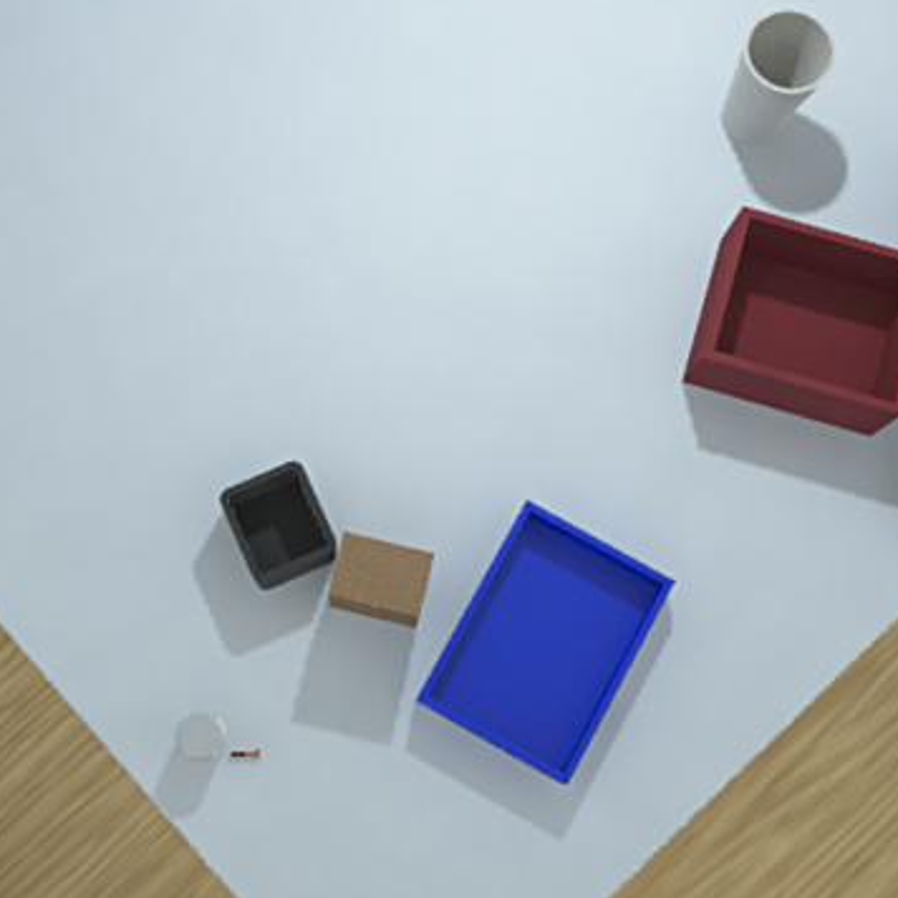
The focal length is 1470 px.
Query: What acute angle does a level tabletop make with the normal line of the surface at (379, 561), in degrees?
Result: 90 degrees.
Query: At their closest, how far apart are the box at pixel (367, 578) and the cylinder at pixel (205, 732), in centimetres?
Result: 11.7cm.
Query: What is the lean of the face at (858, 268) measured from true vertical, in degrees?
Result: 0 degrees.
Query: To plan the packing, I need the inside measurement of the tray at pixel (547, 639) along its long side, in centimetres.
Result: 15.7cm.
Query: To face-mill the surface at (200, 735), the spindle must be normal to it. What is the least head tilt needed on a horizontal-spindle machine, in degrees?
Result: 90 degrees.
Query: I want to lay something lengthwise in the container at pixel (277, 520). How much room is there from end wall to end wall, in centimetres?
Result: 6.2cm.
